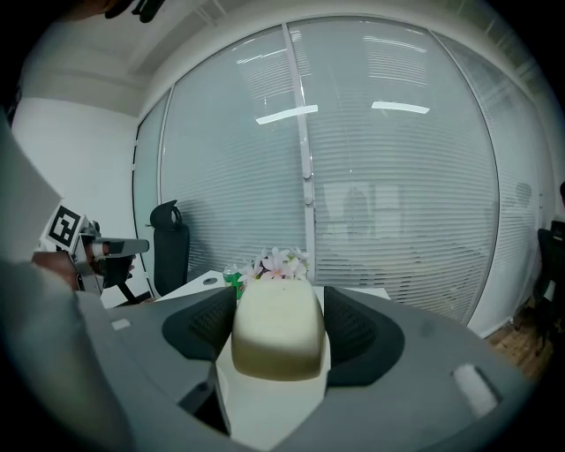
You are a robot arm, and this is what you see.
Give the 3D distance separating the bun near (x=280, y=331) and the point at (x=400, y=216). Tell me briefly. Looks like 55.5 cm.
Tell me the distance from the viewpoint to the point at (x=400, y=216). Tell me briefly. Somewhere near 39.6 cm.
Tell me by how much the point at (x=334, y=129) is farther from the camera than the bun near (x=280, y=331). Tell me briefly. Depth difference is 36.6 cm.
Figure out whether the point at (x=220, y=125) or the point at (x=341, y=242) is nearer the camera. Tell me briefly. The nearer one is the point at (x=341, y=242).
what depth is the point at (x=313, y=170) at
Tell me briefly. About 47.5 cm from the camera.
Work out how far the point at (x=204, y=327) is from the camera's viewpoint. Tell me briefly. Maybe 5.1 cm.
